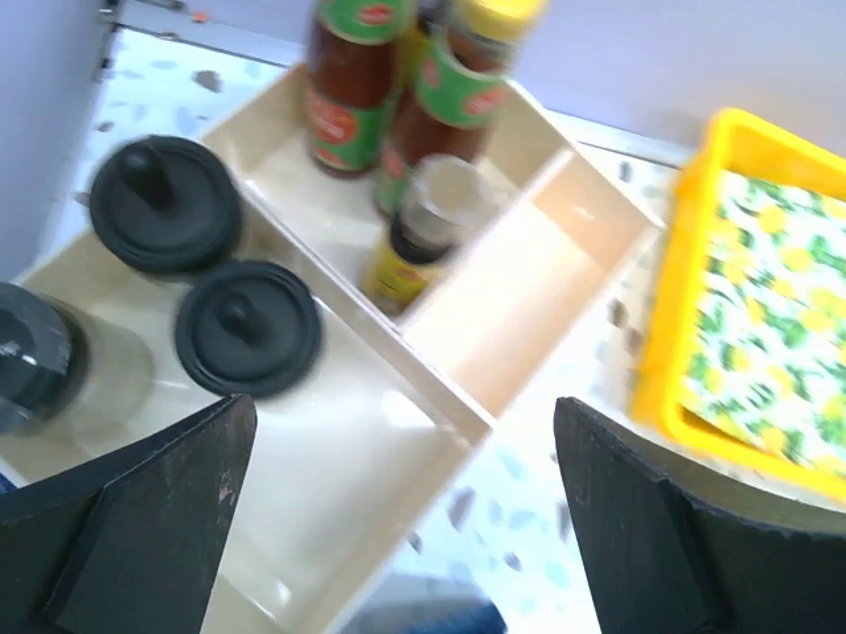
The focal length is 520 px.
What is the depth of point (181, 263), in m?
0.22
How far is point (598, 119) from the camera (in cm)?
42.9
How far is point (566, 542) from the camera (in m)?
0.35
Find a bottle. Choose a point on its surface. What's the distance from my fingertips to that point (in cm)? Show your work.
Where the fingertips would meet: at (402, 406), depth ≈ 14.8 cm
Bottle: at (451, 108), depth ≈ 22.9 cm
Ahead = object depth − fingertip depth = 22.9 − 14.8 = 8.1 cm
Right of the fingertips ≈ 1.7 cm
Down from the fingertips ≈ -11.9 cm
Straight-line distance = √(ahead² + right² + down²) = √(8.1² + 1.7² + (-11.9)²) = 14.5 cm
